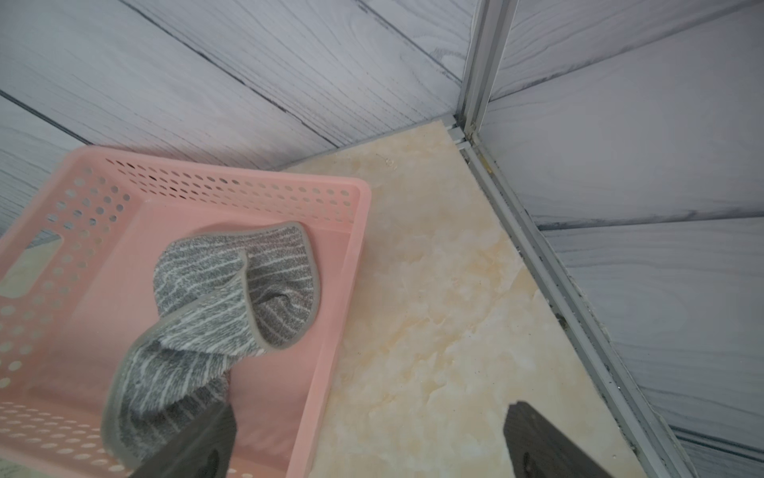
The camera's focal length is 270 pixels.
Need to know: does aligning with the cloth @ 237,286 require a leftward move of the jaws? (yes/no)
yes
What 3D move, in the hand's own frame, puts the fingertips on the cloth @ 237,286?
left by 14.4 cm, down by 6.6 cm, forward by 16.3 cm
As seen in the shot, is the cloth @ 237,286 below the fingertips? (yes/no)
no
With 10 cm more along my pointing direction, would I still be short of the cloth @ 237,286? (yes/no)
yes
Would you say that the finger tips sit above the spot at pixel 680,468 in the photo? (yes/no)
yes
